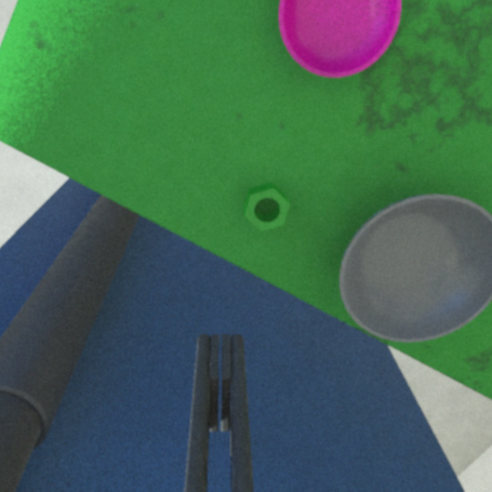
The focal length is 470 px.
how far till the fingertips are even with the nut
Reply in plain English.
It's 25.0 cm.
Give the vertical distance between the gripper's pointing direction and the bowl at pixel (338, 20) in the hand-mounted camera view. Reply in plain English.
9.3 cm up relative to the gripper axis.
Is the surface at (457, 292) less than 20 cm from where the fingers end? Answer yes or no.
No.
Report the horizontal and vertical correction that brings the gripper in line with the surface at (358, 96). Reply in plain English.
You'd go 10.2 cm to the right and 4.1 cm up.
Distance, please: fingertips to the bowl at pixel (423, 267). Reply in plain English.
32.7 cm in a straight line.
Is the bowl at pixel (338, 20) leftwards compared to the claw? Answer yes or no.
No.
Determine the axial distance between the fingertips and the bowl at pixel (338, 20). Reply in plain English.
25.1 cm or so.
